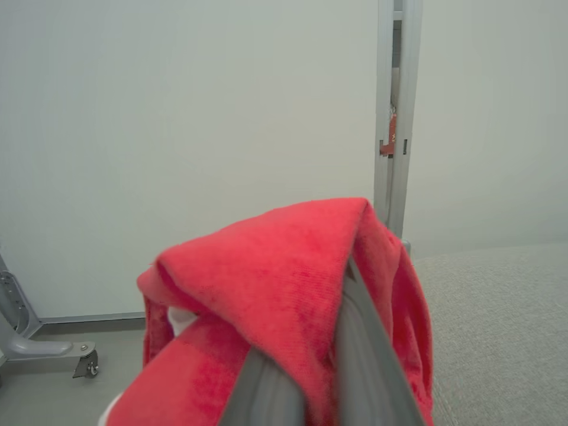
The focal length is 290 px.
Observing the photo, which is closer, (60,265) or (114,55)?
(114,55)

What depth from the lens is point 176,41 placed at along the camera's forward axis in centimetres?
56.4

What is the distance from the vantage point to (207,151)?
26.11 inches

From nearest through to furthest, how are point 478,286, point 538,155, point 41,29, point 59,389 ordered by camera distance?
point 478,286 < point 41,29 < point 538,155 < point 59,389

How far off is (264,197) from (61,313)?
66.9cm

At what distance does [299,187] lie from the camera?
0.692m

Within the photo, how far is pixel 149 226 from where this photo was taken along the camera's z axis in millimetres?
736

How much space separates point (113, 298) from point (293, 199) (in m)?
0.563

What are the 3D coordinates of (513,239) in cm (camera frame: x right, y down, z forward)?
(61.9, 7.2, 72.9)

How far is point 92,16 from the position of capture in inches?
21.43

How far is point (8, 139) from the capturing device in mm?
653

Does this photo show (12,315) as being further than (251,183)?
Yes

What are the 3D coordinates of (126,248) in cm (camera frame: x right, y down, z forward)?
(-39.2, 9.0, 76.2)

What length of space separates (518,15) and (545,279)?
0.549 m

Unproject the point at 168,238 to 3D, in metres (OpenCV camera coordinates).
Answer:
(-0.284, 0.064, 0.747)

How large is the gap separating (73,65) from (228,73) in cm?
29.6

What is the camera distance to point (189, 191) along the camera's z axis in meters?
0.700

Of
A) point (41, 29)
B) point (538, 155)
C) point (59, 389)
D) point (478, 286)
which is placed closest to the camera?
point (478, 286)

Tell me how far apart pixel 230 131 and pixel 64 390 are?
73.4 cm

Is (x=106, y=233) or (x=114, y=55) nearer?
(x=114, y=55)

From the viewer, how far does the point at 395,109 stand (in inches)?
25.17

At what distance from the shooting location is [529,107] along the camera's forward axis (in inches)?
23.79

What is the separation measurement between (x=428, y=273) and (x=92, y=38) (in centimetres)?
72.7
